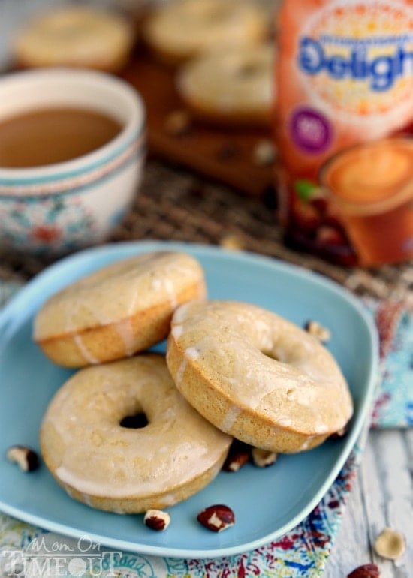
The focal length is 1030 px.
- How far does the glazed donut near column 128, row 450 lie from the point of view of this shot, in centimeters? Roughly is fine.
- approximately 43 centimeters
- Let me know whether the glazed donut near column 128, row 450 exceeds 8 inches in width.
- no
